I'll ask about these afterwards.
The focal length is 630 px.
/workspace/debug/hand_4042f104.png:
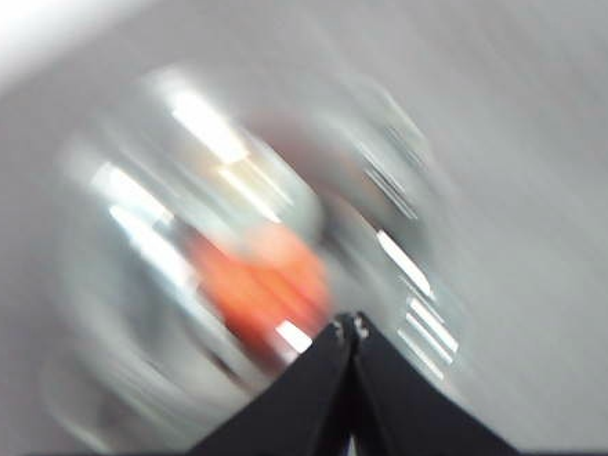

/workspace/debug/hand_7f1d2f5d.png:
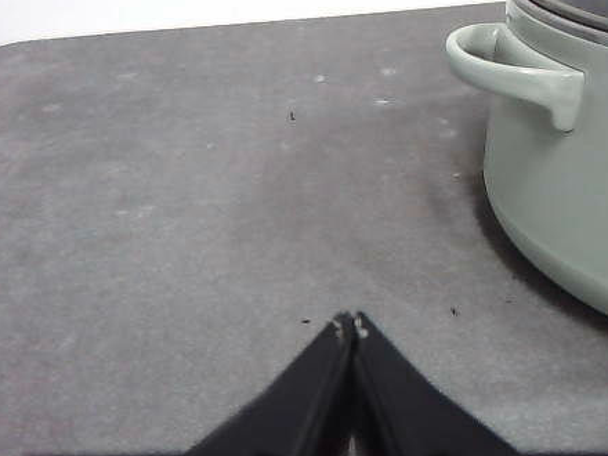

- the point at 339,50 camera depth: 25 inches
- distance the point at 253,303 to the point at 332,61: 14 inches
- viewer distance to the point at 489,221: 15 inches
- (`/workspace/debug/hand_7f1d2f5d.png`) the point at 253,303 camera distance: 13 inches
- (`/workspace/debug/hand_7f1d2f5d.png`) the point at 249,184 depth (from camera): 17 inches
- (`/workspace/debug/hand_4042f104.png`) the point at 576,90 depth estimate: 26 inches
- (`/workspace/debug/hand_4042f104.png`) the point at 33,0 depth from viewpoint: 30 inches
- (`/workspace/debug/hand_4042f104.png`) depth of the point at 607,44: 27 inches
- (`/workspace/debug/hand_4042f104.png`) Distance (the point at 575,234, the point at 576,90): 7 inches
